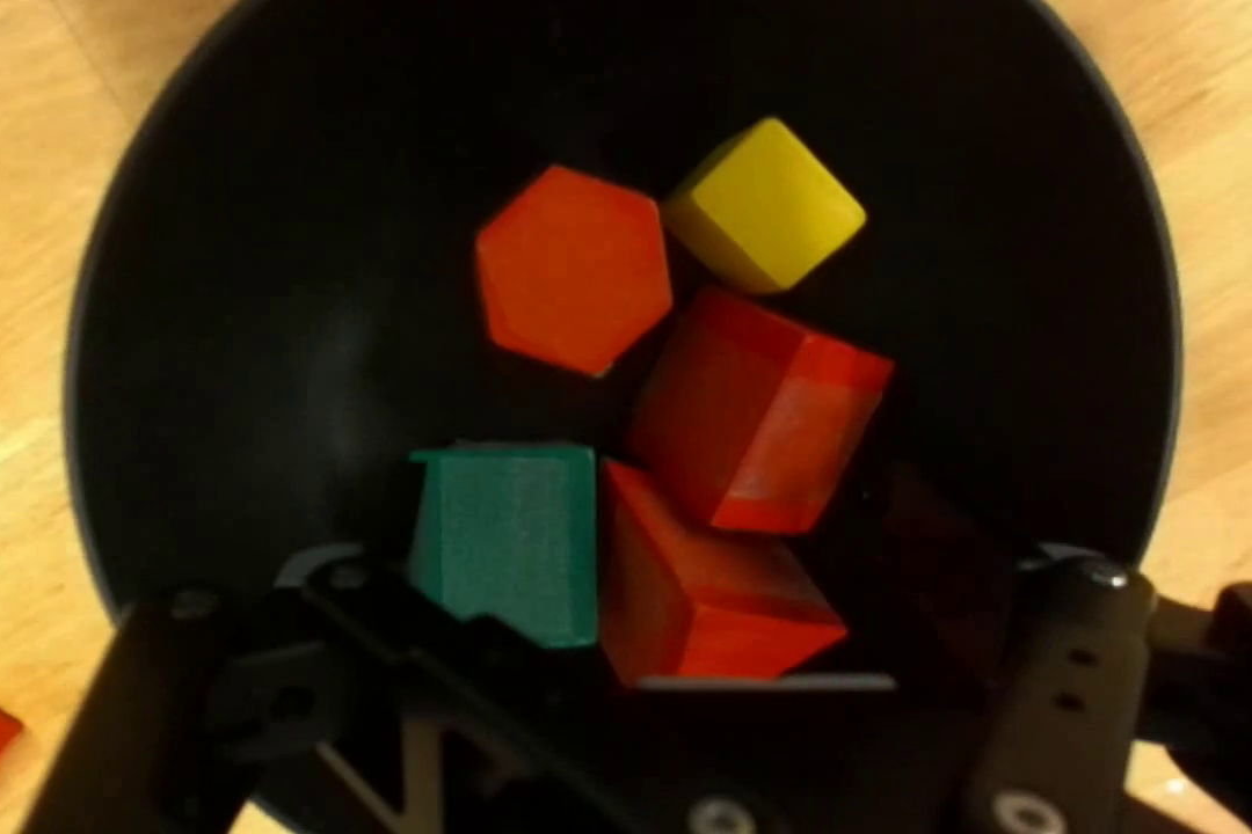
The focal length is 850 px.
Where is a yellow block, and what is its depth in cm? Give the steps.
Pixel: (761, 212)
Edge pixels: (708, 156), (813, 268)
Size in pixels = √((813 - 708)² + (268 - 156)²) = 154 px
Real size ≈ 2.9 cm
Depth = focal length × real size / size in pixels = 850 × 2.9 / 154 = 16.0 cm
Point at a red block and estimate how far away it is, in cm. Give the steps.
Pixel: (761, 397)
Edge pixels: (707, 522), (793, 322)
Size in pixels = √((793 - 707)² + (522 - 322)²) = 218 px
Real size ≈ 4.0 cm
Depth = focal length × real size / size in pixels = 850 × 4.0 / 218 = 15.6 cm
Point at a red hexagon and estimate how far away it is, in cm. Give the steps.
Pixel: (570, 247)
Edge pixels: (478, 239), (670, 303)
Size in pixels = √((670 - 478)² + (303 - 239)²) = 202 px
Real size ≈ 3.8 cm
Depth = focal length × real size / size in pixels = 850 × 3.8 / 202 = 16.0 cm
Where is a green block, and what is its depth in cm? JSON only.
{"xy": [503, 540], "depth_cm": 16.5}
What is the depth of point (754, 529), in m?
0.159
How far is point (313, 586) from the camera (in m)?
0.112
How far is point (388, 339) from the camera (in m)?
0.184
